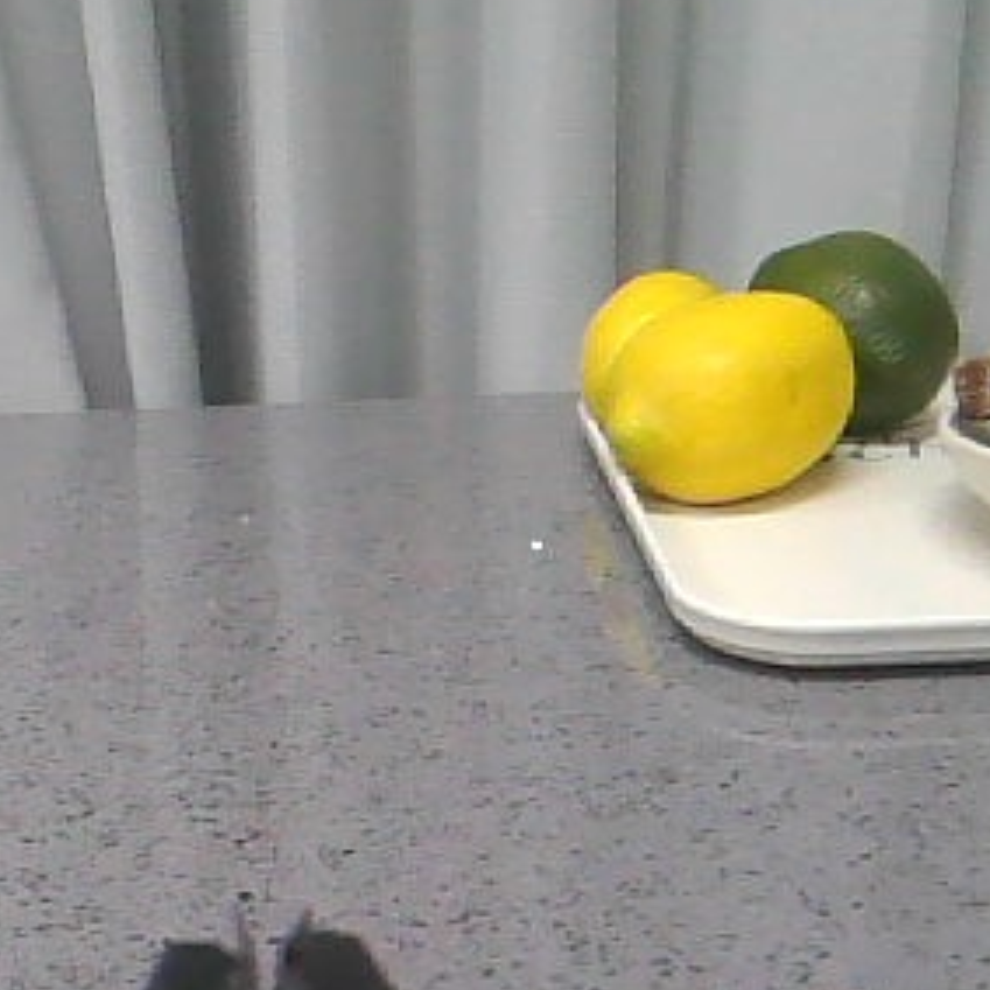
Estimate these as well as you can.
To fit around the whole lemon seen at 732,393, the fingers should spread 7 cm.
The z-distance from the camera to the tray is 47 cm.
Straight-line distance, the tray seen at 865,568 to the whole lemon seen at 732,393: 7 cm.
